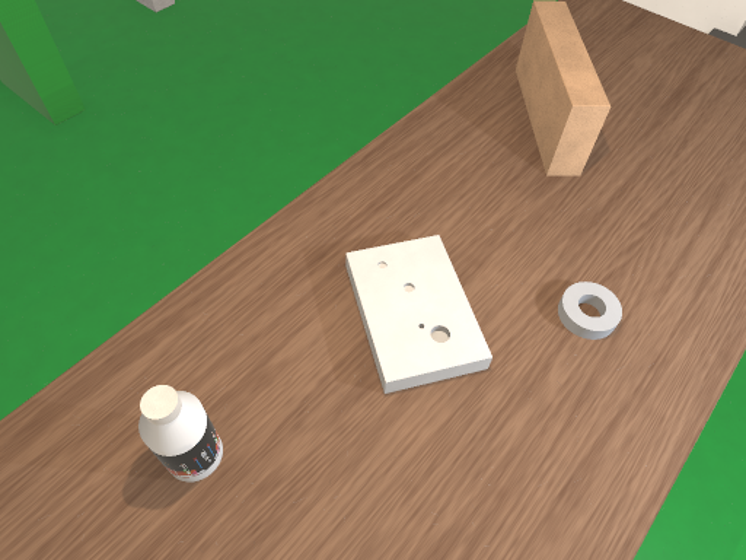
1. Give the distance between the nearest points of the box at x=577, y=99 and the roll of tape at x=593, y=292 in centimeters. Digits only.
19.9
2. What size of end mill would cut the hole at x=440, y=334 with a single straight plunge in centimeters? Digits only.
2.2
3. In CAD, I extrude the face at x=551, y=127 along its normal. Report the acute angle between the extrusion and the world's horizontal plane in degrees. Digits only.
0
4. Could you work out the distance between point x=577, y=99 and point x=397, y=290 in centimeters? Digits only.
34.2
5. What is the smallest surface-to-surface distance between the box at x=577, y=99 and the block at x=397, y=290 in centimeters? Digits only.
21.5
